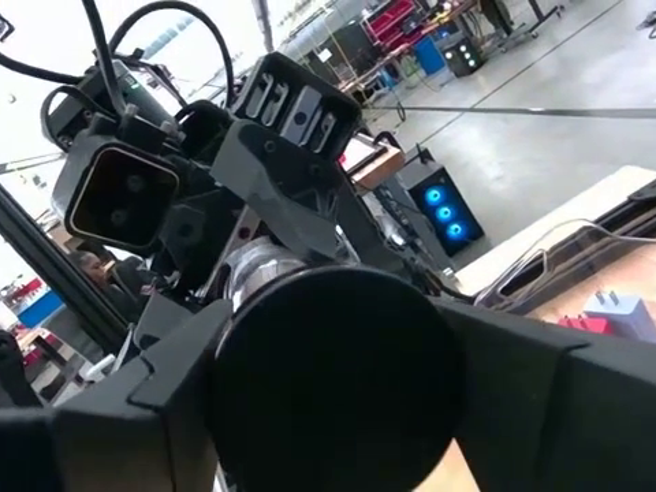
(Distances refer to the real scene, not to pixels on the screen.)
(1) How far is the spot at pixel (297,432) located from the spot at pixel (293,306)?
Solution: Approximately 2.2 cm
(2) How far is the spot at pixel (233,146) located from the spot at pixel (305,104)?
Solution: Approximately 4.6 cm
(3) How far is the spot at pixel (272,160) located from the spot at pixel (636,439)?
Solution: Approximately 16.9 cm
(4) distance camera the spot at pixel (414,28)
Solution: Approximately 575.4 cm
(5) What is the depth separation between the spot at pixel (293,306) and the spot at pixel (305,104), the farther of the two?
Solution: Approximately 13.9 cm
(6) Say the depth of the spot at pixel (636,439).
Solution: Approximately 4.9 cm
